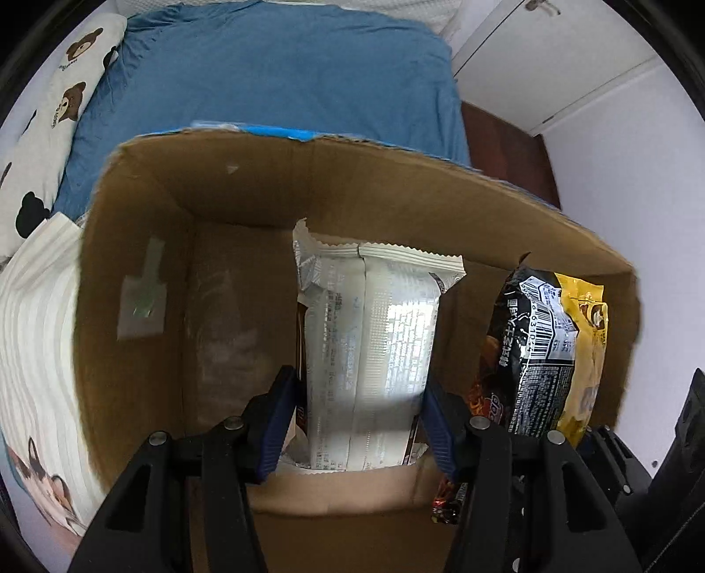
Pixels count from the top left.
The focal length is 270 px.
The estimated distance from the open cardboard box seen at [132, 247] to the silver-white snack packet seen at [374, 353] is 12.2cm.
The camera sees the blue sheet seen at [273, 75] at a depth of 52.7cm.
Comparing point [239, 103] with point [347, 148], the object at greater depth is point [239, 103].
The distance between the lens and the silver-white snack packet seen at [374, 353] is 8.7cm.
